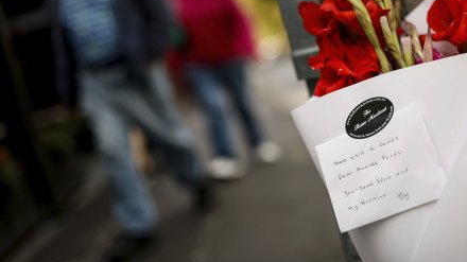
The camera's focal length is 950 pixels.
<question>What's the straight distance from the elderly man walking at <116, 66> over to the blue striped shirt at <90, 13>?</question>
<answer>Estimated: 0.28 m.</answer>
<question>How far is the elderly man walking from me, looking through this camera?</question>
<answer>It's 4.60 m away.</answer>
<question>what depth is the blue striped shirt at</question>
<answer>Its depth is about 4.56 m.</answer>
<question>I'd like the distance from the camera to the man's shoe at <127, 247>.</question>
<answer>Around 4.53 m.</answer>
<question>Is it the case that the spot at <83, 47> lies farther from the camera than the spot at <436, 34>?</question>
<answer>Yes.</answer>
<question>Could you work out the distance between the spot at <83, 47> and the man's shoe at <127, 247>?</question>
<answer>Somewhere around 0.98 m.</answer>
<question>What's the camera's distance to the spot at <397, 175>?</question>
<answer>The depth is 2.30 m.</answer>
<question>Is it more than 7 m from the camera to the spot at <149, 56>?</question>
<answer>No.</answer>
